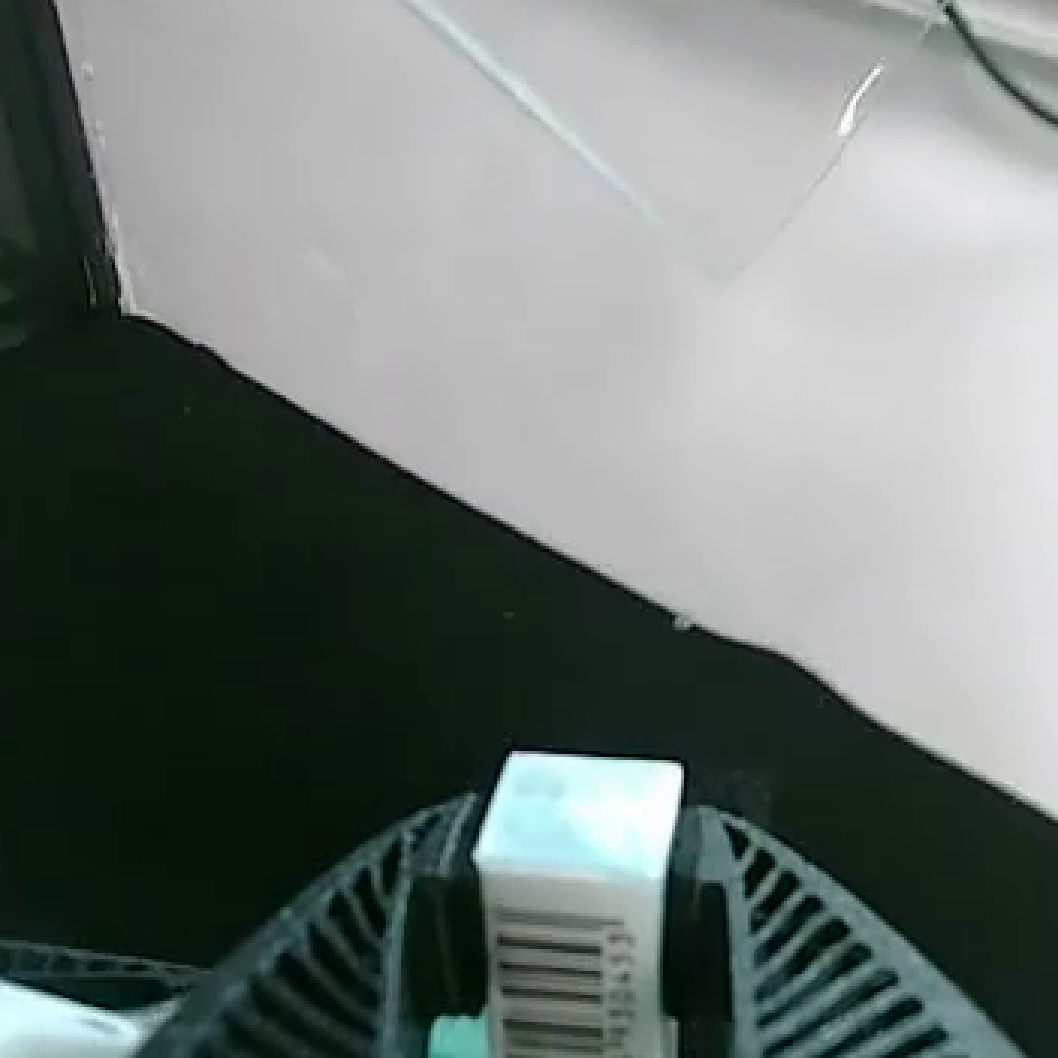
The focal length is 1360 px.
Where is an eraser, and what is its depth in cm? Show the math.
Location: (577, 975)
Endpoints: (490, 1042), (674, 1047)
Span in pixels = √((674 − 490)² + (1047 − 1042)²) = 184 px
Actual span ≈ 1.8 cm
Distance = focal length × actual span ÷ span in pixels = 1360 × 1.8 ÷ 184 = 13.3 cm
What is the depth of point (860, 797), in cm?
48.0
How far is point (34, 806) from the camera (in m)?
0.455
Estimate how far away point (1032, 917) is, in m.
0.446
